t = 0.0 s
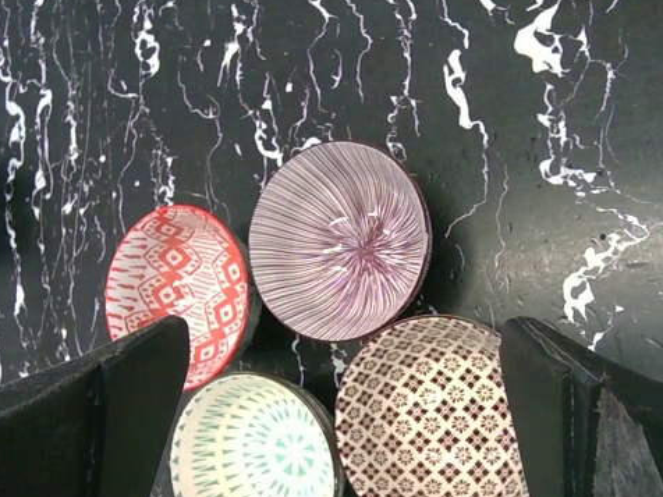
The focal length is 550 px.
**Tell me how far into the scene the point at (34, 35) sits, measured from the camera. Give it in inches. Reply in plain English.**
Around 21.4 inches.

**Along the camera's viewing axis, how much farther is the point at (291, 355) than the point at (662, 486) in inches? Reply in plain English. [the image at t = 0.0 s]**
Close to 12.1 inches.

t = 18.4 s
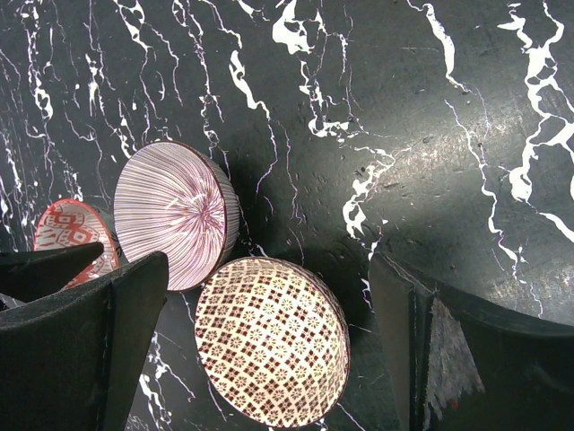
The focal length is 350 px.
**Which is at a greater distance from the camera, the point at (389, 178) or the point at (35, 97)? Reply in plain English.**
Probably the point at (35, 97).

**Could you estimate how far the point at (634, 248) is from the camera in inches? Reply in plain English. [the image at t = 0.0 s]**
The depth is 11.1 inches.

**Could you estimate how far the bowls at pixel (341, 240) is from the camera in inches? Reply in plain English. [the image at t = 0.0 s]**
Roughly 13.8 inches from the viewpoint.

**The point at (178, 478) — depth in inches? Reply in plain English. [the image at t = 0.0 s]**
Its depth is about 13.3 inches.

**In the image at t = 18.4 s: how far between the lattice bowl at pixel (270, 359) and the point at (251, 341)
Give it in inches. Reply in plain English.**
About 0.8 inches, straight-line.

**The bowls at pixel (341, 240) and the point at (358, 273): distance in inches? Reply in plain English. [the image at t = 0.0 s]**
Roughly 1.0 inches.

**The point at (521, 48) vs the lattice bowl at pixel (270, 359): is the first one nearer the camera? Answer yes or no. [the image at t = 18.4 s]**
yes

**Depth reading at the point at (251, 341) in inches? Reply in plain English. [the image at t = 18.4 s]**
Estimated at 11.0 inches.

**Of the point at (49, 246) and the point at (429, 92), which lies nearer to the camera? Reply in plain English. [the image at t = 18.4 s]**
The point at (429, 92), by the look of it.

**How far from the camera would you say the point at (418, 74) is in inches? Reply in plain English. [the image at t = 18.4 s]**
Approximately 9.1 inches.

